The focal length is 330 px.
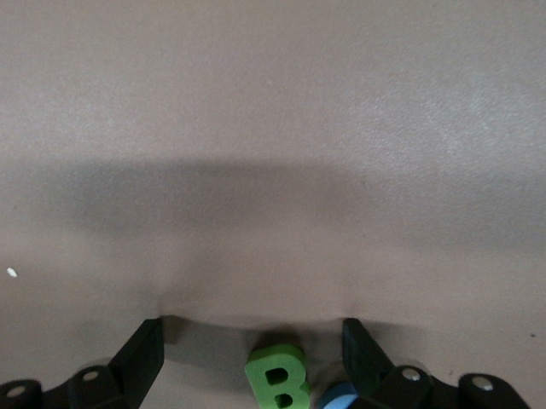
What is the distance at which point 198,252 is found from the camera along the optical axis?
5.75 inches

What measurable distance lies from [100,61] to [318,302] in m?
0.14

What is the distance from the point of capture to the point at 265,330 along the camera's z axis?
147mm

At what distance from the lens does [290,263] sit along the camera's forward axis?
142mm

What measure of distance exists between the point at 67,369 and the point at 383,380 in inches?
5.87

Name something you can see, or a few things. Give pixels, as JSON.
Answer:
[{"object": "blue letter", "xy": [339, 399]}]

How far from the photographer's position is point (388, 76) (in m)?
0.13

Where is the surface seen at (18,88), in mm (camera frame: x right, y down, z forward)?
(-113, -52, 145)

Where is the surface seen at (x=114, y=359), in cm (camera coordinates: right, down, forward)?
(-5.7, 5.4, 11.6)

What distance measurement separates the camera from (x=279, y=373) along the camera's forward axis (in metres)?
0.15

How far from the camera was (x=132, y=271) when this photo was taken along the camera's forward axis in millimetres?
150

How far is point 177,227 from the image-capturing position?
0.477 ft

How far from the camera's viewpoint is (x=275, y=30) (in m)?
0.13

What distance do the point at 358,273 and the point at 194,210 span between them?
0.08 m

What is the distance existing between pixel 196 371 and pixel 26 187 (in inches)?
4.58

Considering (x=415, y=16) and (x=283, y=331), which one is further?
(x=283, y=331)
